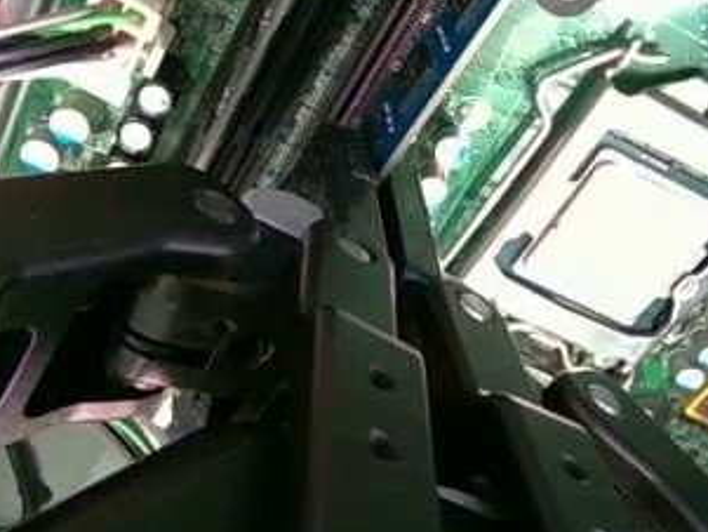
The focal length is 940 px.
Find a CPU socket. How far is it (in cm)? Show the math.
Pixel: (636, 198)
Edges: (541, 329), (707, 112)
Size in the image = √((707 − 541)² + (329 − 112)²) = 273 px
Actual size ≈ 5.5 cm
Depth = focal length × actual size / size in the image = 940 × 5.5 / 273 = 18.9 cm
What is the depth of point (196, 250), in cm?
11.0
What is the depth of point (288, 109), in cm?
17.6
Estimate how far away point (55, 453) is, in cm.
25.3
